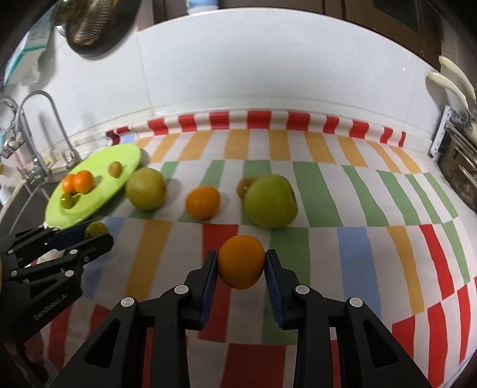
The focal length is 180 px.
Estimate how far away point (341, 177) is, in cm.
22.6
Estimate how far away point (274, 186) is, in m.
0.151
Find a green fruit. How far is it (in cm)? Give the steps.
Location: (269, 201)
Opposite edges: (263, 176), (276, 228)
Apparent span = √((276 - 263)² + (228 - 176)²) = 54 px
True span ≈ 4.7 cm
Depth = focal length × true span / apparent span = 180 × 4.7 / 54 = 15.7 cm
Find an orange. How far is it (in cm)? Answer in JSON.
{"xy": [241, 261], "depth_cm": 10.6}
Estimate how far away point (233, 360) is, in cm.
9.8
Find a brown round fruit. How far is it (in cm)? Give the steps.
Location: (241, 186)
Opposite edges: (238, 195), (250, 176)
Apparent span = √((250 - 238)² + (195 - 176)²) = 22 px
True span ≈ 2.4 cm
Depth = focal length × true span / apparent span = 180 × 2.4 / 22 = 19.6 cm
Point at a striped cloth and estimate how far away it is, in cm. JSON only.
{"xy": [376, 231], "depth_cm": 16.4}
